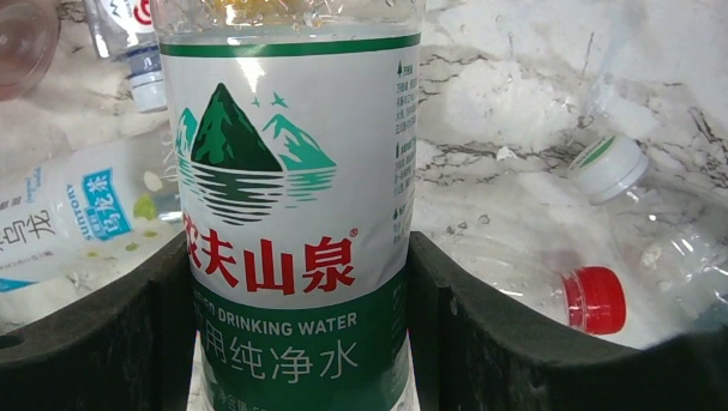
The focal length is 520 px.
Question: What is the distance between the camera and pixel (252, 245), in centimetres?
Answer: Roughly 9.9 cm from the viewpoint.

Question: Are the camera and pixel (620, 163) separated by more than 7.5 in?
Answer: Yes.

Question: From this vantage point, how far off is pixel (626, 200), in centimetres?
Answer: 28.2 cm.

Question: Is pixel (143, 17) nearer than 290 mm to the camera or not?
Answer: Yes.

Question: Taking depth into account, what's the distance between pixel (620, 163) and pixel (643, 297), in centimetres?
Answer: Around 9.4 cm.

